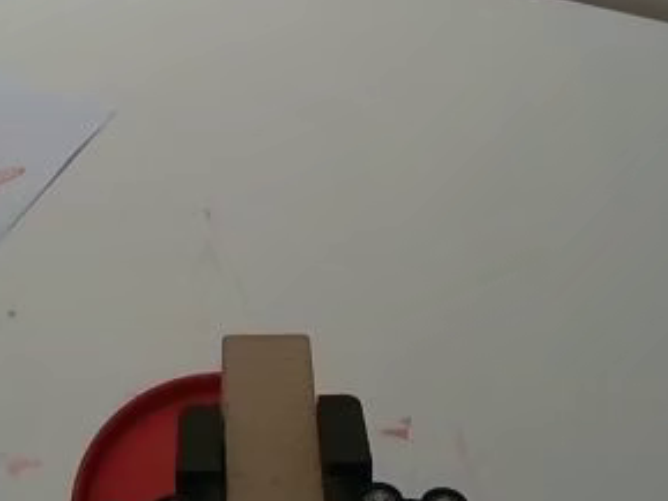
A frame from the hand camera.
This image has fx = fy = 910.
1. Estimate depth: the point at (x=525, y=391). Answer in cm. Round it.
That's 26 cm.
2. What distance is there between the point at (x=525, y=391) and the point at (x=625, y=21) in cm? Round it.
18 cm
3. Now find how far the point at (x=324, y=95) is from the point at (x=398, y=148). Answer in cm. Round it.
approx 3 cm
4. So how far away from us is the point at (x=479, y=91) in this picture in cm? Round it.
34 cm.
5. Out of the point at (x=625, y=21) and the point at (x=82, y=114), which is closer in?
The point at (x=82, y=114) sits closer.
6. Using depth, how far is the point at (x=82, y=114) from the point at (x=52, y=54) in cm? Round it.
It's about 3 cm.
7. How far off is the point at (x=324, y=95) from whoever took this picture in cm? Round it.
Close to 33 cm.
8. is the camera less than 10 cm away from the point at (x=398, y=148)
No.
